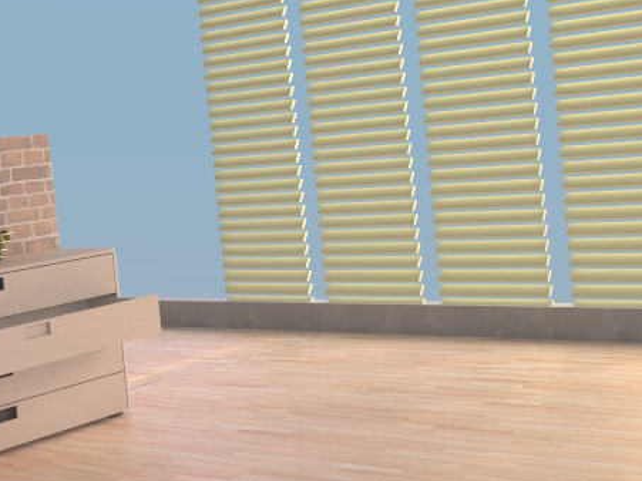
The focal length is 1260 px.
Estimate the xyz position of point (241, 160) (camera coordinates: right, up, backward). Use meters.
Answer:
(-0.40, 0.40, -6.32)

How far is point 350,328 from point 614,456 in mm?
2537

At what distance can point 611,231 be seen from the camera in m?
5.19

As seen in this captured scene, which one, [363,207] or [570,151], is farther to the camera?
[363,207]

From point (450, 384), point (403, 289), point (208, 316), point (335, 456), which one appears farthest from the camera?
point (208, 316)

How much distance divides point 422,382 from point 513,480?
1.35m

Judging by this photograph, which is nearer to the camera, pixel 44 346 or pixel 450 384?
pixel 44 346

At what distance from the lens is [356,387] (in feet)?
15.6

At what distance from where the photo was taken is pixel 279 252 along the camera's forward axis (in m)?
6.23

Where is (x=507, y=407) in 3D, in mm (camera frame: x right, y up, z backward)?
(614, -551, -4232)

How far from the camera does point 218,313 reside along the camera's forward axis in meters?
6.49

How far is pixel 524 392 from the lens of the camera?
4441mm

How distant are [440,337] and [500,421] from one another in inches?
63.3

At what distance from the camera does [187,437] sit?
4192mm

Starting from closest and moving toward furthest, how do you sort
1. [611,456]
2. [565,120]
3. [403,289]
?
[611,456] < [565,120] < [403,289]

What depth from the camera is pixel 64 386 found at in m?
4.37

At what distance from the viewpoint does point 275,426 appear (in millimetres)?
4249

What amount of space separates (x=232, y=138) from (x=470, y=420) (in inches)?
104

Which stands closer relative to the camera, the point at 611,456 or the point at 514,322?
the point at 611,456

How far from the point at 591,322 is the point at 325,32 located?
1.82 metres

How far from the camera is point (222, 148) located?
6385 mm

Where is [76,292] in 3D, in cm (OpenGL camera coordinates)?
(-86, -18, -442)

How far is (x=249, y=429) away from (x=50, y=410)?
70cm
